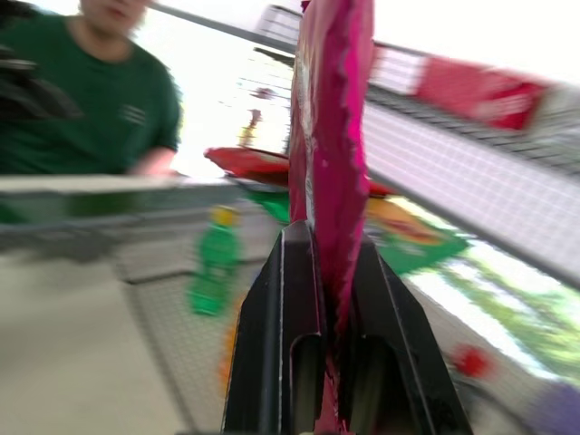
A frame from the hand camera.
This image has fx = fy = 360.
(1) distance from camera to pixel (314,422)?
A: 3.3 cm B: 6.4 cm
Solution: B: 6.4 cm
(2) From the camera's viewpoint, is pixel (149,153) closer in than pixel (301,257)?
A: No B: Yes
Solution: A: No
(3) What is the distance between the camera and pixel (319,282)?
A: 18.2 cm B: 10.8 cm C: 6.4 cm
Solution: C: 6.4 cm
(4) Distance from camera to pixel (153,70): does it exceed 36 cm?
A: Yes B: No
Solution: A: Yes
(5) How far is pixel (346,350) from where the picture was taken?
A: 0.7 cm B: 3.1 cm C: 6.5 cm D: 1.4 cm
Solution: C: 6.5 cm
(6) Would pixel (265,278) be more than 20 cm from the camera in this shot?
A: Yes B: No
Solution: B: No
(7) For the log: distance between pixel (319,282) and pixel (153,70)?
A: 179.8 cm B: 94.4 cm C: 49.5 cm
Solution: B: 94.4 cm
